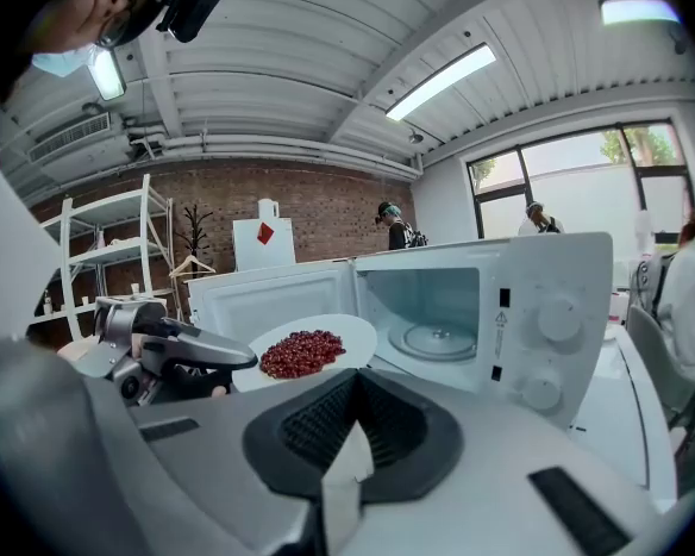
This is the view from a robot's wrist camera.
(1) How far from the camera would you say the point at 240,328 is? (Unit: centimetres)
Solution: The depth is 32cm.
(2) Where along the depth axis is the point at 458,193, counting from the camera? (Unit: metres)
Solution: Close to 2.47m.
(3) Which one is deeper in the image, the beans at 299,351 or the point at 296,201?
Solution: The point at 296,201 is farther.
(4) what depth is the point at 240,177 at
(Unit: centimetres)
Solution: Around 186cm.
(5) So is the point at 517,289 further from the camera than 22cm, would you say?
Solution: No
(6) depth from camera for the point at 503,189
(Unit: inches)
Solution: The depth is 78in.
